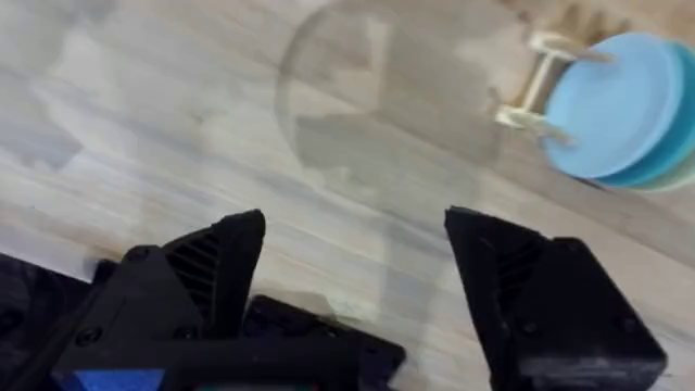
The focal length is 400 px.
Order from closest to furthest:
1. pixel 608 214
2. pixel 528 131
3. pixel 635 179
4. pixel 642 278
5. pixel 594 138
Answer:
pixel 635 179
pixel 594 138
pixel 528 131
pixel 608 214
pixel 642 278

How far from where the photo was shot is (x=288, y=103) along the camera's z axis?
0.37 m

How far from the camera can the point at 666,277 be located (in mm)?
454

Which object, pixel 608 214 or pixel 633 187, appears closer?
pixel 633 187

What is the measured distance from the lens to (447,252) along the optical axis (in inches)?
17.27

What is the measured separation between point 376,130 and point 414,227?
11.5 centimetres

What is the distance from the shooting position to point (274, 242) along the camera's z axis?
433 millimetres

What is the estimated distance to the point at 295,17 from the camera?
1.127ft

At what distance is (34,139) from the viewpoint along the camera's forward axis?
1.259ft

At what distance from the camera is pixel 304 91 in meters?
0.37

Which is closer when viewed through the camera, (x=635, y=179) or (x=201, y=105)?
(x=635, y=179)

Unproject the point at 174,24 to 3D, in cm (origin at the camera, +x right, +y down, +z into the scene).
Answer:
(-15.5, -14.4, 34.5)

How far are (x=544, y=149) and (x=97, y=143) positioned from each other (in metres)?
0.44

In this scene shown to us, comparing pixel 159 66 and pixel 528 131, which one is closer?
pixel 159 66

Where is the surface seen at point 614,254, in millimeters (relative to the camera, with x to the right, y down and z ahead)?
(292, 72, 442)

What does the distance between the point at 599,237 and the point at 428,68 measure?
0.27 m

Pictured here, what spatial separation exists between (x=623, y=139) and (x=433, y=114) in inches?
6.05

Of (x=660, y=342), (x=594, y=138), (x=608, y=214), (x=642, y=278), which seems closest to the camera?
(x=594, y=138)

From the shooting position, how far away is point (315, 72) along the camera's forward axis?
362 mm

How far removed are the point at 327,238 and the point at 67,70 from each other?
0.29 metres

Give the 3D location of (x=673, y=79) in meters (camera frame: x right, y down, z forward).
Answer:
(0.220, -0.076, 0.272)

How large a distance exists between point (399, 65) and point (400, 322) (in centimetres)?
29.6

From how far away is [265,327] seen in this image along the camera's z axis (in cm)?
45.6
